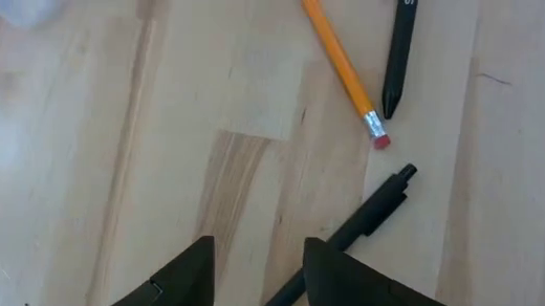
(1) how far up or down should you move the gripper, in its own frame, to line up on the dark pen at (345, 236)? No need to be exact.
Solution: The up/down offset of the dark pen at (345, 236) from the tool axis, in the tool frame, is 0.03 meters down.
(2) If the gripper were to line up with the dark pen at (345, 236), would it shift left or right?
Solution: Relative to the end effector, the dark pen at (345, 236) falls on the right.
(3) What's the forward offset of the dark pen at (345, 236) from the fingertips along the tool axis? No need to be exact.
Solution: The gripper's remaining advance to be level with the dark pen at (345, 236) is 0.06 meters.
